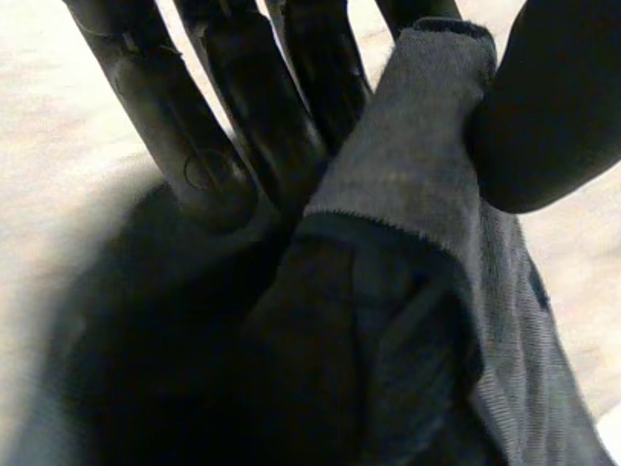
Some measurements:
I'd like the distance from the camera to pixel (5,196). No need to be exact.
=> About 58 cm.
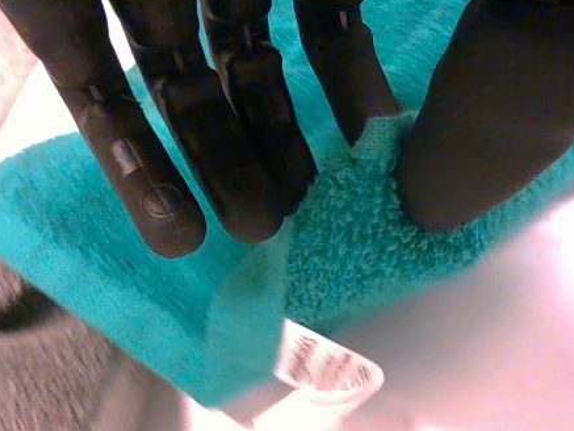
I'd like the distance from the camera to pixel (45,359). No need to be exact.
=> About 17 cm.
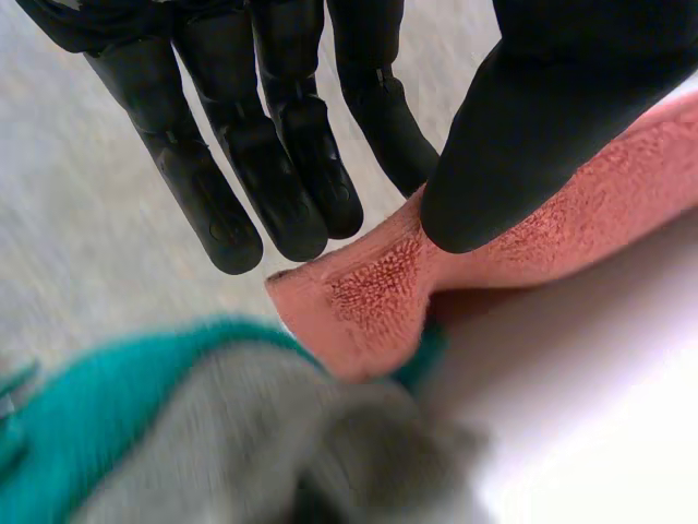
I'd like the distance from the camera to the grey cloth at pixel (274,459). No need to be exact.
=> About 16 cm.
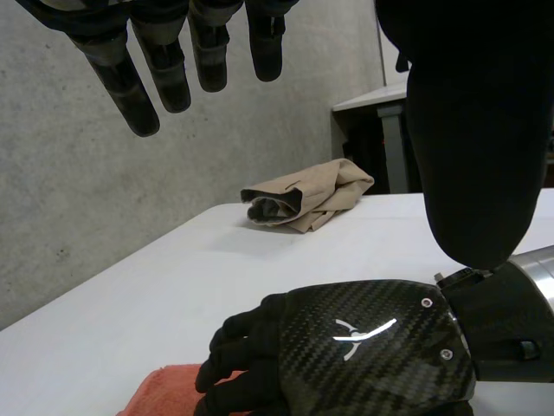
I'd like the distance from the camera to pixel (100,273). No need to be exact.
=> About 71 cm.
